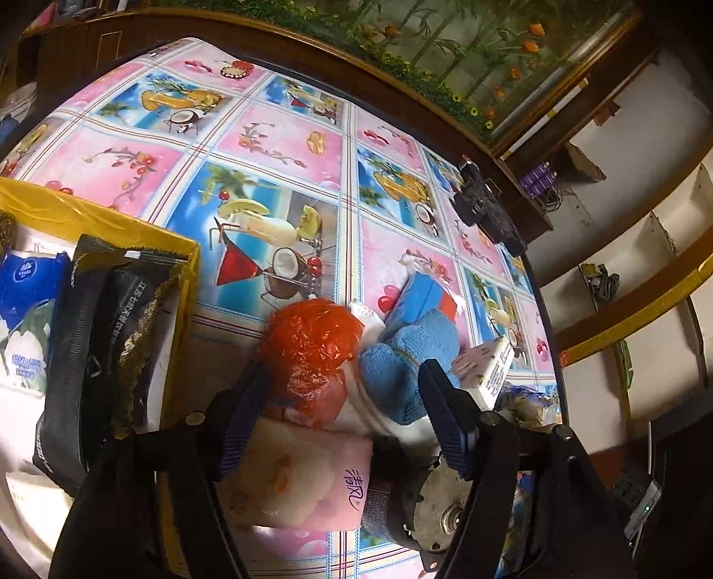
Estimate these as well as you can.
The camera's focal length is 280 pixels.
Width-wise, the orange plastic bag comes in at 1.5 inches.
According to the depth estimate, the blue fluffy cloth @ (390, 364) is 5.4 inches from the camera.
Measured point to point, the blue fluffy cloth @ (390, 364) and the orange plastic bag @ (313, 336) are 1.6 inches apart.
